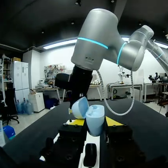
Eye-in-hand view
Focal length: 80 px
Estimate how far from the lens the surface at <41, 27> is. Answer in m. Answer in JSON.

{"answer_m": 2.558}

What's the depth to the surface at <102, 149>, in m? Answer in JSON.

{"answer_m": 0.183}

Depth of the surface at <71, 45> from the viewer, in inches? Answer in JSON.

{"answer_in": 130.7}

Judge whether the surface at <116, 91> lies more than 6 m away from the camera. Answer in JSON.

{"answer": false}

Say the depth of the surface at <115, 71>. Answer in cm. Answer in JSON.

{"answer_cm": 295.0}

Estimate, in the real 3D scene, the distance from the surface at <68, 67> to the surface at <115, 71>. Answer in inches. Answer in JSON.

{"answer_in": 75.3}

